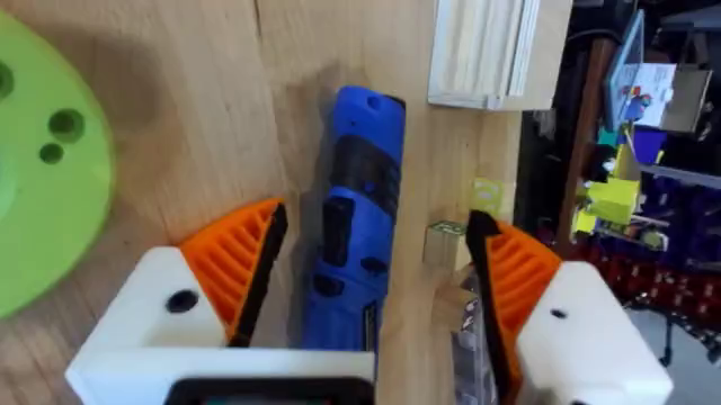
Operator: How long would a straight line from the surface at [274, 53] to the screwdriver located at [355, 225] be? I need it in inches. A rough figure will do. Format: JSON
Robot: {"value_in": 3}
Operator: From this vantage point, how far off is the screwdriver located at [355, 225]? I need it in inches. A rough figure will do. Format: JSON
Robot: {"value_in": 8}
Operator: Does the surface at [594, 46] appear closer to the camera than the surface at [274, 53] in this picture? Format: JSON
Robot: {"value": false}
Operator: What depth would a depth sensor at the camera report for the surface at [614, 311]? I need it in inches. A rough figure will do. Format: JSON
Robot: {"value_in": 6}
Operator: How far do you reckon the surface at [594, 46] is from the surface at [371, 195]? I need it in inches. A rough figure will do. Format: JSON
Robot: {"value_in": 44}
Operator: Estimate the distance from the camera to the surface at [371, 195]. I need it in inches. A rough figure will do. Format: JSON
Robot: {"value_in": 8}
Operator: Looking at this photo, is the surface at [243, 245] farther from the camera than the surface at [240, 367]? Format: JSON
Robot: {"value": true}
